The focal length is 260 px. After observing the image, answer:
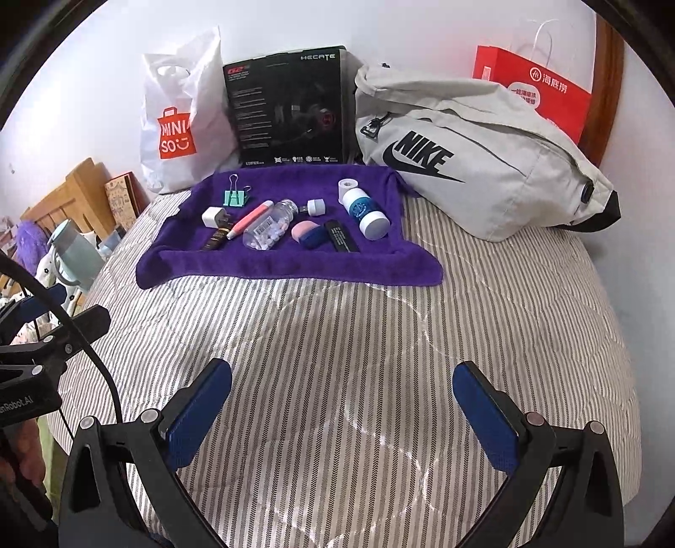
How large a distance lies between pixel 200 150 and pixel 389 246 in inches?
15.40

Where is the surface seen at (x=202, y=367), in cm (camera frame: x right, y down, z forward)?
(-14.4, 8.2, 22.9)

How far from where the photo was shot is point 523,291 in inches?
10.73

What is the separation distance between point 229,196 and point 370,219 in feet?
0.80

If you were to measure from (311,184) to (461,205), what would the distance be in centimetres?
23.5

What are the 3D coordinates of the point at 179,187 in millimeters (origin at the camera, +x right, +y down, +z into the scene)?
(-346, -210, 437)

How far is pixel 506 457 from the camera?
57 millimetres

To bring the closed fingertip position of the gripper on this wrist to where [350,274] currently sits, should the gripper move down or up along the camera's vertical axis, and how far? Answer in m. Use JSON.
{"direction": "up", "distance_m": 0.050}

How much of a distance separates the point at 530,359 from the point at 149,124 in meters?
0.72

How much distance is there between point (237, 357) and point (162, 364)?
0.318 ft

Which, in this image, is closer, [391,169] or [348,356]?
[348,356]

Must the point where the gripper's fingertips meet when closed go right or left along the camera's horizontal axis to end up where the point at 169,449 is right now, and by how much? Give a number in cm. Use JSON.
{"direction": "left", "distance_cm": 5.4}

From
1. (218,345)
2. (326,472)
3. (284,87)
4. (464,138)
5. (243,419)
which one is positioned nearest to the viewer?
(326,472)

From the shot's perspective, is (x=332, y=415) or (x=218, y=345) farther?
(x=218, y=345)

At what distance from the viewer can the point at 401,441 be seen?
7.28 inches

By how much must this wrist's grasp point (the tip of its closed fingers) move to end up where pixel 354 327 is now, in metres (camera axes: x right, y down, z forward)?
(0.009, 0.004, 0.126)

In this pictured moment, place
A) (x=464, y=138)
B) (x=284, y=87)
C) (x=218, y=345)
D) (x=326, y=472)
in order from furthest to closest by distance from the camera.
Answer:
(x=284, y=87) → (x=464, y=138) → (x=218, y=345) → (x=326, y=472)

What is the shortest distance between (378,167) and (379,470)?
396 mm

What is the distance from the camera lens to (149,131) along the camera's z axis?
0.34m

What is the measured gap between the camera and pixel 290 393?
21.4 cm

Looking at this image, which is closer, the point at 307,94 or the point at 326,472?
the point at 326,472

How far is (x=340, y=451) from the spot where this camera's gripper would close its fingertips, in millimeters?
112

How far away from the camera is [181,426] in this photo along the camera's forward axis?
6.3 cm

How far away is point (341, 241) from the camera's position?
1.007 ft

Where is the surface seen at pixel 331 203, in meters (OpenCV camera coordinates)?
(-0.018, -0.125, 0.375)

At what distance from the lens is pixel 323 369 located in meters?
0.23

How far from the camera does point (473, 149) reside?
0.861ft
